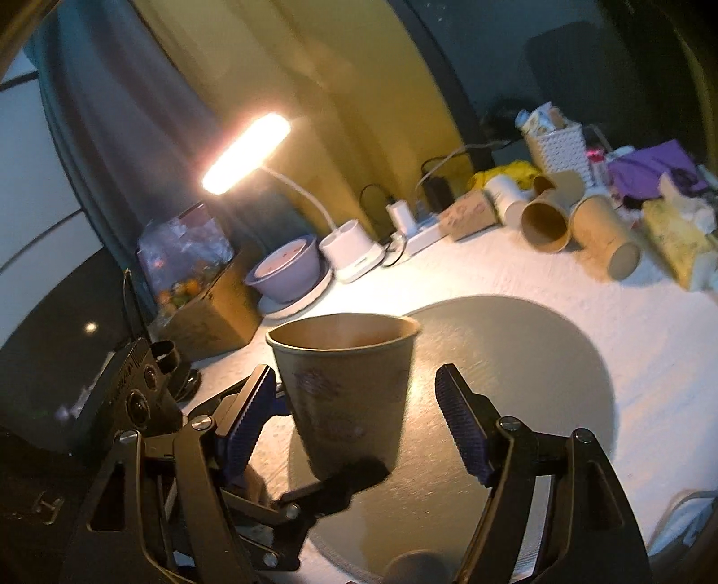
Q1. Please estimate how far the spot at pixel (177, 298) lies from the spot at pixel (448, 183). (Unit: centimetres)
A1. 59.5 centimetres.

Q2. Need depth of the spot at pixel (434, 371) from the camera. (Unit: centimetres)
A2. 26.6 centimetres.

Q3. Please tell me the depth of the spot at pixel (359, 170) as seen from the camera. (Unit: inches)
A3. 19.8 inches.

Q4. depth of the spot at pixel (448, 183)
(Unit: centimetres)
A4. 48.6 centimetres.

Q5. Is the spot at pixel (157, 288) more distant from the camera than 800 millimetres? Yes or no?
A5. No.

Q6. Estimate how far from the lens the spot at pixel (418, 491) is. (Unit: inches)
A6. 6.8 inches.

